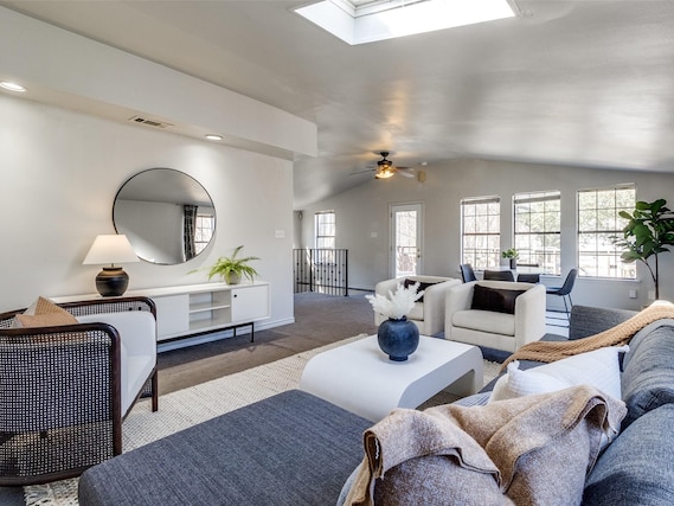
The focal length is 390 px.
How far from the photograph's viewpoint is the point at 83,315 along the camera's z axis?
8.94 ft

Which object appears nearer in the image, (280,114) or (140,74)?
(140,74)

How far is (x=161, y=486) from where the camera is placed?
1186 millimetres

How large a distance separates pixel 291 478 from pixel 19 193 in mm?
3346

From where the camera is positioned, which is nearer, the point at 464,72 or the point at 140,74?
the point at 464,72

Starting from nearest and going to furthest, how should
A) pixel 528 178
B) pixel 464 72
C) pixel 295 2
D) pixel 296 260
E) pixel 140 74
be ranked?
pixel 295 2 < pixel 464 72 < pixel 140 74 < pixel 528 178 < pixel 296 260

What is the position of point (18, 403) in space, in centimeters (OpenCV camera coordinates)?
(-142, 67, 181)

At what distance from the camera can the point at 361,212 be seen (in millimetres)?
9187

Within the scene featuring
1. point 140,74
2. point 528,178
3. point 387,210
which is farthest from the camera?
point 387,210

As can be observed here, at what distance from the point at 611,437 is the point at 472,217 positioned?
280 inches

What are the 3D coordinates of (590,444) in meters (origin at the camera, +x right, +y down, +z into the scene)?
(0.55, 0.42, 0.83)

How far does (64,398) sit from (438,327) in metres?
3.33

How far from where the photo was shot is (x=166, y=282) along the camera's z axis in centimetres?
419

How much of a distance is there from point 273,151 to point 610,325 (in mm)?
3827

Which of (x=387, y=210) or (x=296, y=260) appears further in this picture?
(x=296, y=260)

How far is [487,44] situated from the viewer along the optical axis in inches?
91.6

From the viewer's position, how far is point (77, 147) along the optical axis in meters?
3.51

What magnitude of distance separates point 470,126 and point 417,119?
0.63 m

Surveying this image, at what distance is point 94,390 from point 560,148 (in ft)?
17.7

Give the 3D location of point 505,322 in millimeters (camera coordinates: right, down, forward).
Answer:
(1555, 644, 3554)

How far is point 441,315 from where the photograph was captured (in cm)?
424

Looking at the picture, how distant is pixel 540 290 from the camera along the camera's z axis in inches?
148

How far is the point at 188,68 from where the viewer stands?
3453mm
